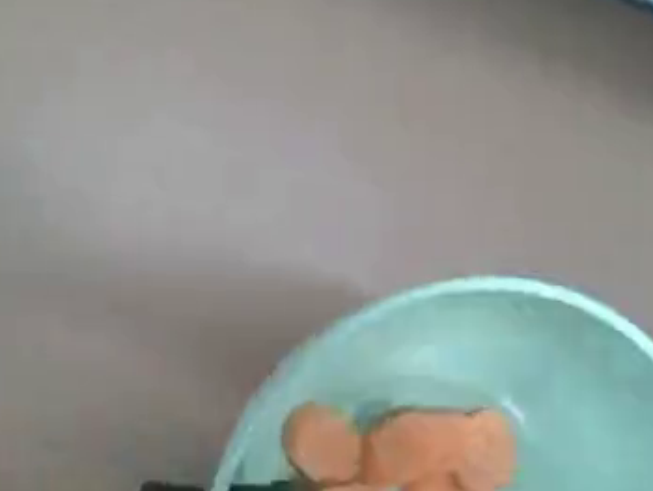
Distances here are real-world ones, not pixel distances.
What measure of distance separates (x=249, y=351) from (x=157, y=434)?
0.214 feet

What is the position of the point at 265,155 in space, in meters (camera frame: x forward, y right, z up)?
(0.378, -0.032, 0.046)

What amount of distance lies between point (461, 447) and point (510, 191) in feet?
0.780

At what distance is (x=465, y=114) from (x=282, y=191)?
103 mm

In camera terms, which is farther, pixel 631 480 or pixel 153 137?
pixel 153 137

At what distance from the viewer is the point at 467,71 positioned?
389 mm

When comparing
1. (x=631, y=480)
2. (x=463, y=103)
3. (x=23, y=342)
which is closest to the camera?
(x=631, y=480)

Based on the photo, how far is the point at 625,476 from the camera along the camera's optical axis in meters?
0.166

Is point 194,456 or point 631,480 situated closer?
point 631,480

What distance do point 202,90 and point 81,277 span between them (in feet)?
0.379

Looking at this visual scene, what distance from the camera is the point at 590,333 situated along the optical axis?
6.33 inches

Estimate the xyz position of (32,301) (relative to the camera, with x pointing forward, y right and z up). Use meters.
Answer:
(0.364, -0.154, -0.029)

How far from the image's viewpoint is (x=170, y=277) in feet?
1.219

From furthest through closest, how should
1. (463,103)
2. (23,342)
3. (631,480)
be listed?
(463,103), (23,342), (631,480)

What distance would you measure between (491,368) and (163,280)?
0.766 feet

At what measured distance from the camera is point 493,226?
39.0cm

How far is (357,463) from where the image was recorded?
0.173 metres

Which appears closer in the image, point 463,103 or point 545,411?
point 545,411

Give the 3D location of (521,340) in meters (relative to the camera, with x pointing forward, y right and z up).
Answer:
(0.169, 0.044, -0.022)

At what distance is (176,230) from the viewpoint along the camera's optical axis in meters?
0.372

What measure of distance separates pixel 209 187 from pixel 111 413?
13.0 centimetres

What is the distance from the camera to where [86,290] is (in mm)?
367

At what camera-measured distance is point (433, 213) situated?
38.6 cm
